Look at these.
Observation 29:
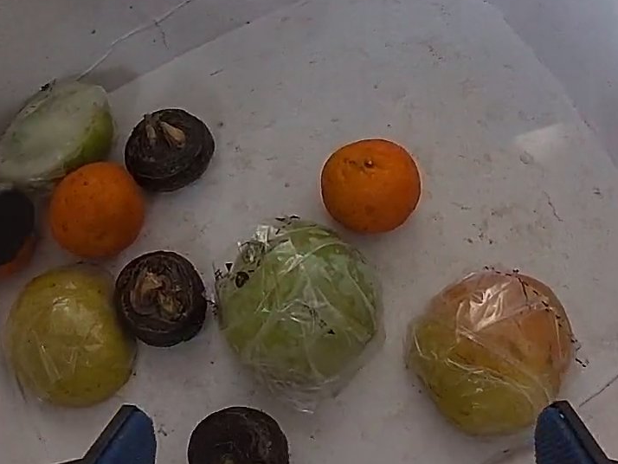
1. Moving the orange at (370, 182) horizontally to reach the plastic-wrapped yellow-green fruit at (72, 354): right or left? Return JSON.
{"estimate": "left"}
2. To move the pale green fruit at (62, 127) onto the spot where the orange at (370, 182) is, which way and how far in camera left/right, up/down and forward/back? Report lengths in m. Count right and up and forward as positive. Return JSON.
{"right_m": 0.135, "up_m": -0.031, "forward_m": -0.010}
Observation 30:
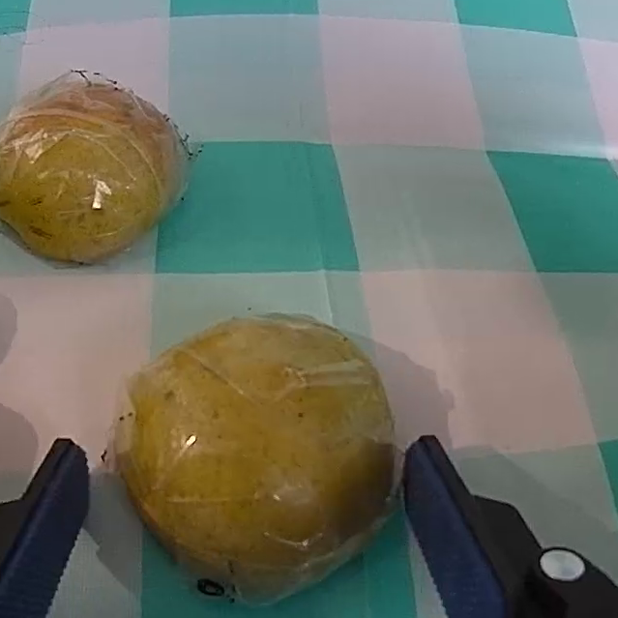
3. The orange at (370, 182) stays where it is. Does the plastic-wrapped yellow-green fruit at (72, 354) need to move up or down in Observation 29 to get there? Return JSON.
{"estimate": "up"}
